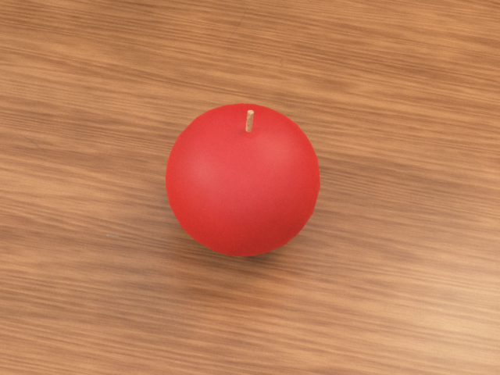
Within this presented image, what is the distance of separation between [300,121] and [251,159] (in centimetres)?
11.3

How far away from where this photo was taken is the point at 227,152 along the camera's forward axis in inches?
9.80

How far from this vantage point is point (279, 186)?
9.83 inches

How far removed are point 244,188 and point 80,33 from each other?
20.1 cm

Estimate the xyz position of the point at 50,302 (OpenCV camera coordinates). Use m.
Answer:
(-0.087, 0.050, 0.269)

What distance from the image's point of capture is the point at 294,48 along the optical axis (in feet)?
1.296

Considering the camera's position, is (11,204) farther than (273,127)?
Yes

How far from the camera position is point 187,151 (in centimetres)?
25.7

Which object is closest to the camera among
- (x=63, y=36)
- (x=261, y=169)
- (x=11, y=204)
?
(x=261, y=169)

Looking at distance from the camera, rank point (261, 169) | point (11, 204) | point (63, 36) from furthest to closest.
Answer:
point (63, 36)
point (11, 204)
point (261, 169)

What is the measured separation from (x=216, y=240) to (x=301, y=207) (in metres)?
0.038

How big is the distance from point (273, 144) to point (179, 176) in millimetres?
41

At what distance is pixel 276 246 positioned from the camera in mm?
269

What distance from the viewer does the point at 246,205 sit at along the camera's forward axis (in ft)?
0.812

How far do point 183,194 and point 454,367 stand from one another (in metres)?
0.138

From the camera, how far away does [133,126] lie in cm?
34.0

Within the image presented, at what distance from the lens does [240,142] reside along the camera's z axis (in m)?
0.251

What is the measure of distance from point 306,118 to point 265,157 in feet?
0.371

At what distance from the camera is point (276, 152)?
0.825ft

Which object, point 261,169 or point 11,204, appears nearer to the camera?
point 261,169

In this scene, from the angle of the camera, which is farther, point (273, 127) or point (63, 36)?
point (63, 36)

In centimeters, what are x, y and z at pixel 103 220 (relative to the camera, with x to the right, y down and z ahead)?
(-7.1, 1.6, 29.9)

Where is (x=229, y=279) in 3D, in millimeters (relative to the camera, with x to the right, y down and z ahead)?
(-10, 42, 284)
